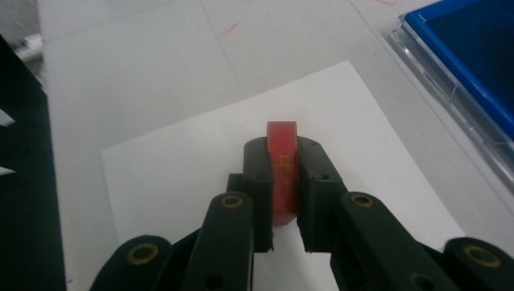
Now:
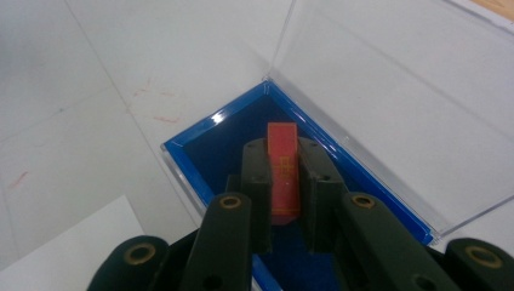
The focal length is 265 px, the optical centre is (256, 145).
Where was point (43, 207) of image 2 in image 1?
[259, 58]
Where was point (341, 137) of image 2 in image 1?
out of view
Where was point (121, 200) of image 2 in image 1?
[342, 67]
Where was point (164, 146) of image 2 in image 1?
[404, 16]
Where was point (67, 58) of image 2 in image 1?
out of view
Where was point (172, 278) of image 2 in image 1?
on the gripper
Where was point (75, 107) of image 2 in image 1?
out of view
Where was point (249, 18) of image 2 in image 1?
out of view
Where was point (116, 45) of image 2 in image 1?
out of view
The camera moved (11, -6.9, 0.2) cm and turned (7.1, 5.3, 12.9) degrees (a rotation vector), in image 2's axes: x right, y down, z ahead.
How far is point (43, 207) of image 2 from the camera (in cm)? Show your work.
Match in image 1: (259, 58)
Lens distortion: small
Corrected for the turn = (259, 58) rotated by (-7.1, -5.3, -12.9) degrees = (219, 97)
Disparity in x = 219 - 43 = 176 px
Pixels from centre = 219 - 256 = -37 px
Depth = (focal length * move right - pixels from centre * move ahead) / disparity = (265 * 11 - (-37) * 0.2) / 176 = (2915 - (-7.4)) / 176 = 2922.4 / 176 = 16.6 cm
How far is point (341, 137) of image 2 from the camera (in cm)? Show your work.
Match in image 1: out of view, so can't triangulate
Depth ~ 17.6 cm
